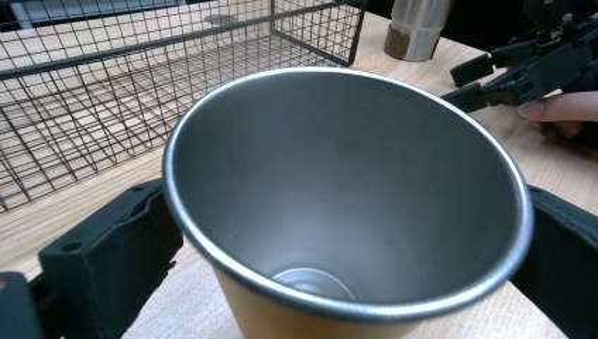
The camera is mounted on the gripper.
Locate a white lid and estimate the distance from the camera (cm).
I don't see the white lid anywhere in the frame.

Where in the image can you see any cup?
(339, 212)

